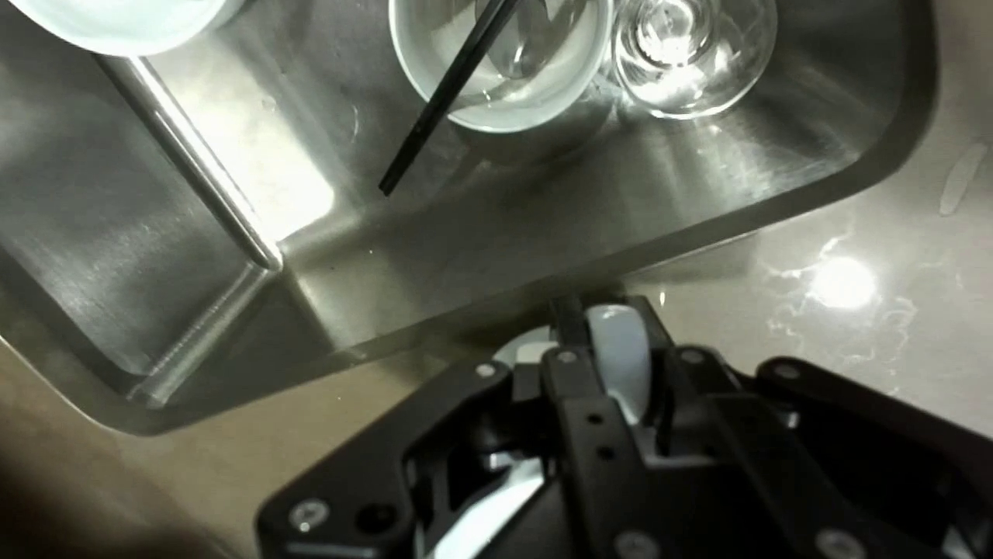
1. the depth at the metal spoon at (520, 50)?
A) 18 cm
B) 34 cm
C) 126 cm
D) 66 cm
B
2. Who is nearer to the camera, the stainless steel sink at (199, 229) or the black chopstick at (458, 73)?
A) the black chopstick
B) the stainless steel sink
A
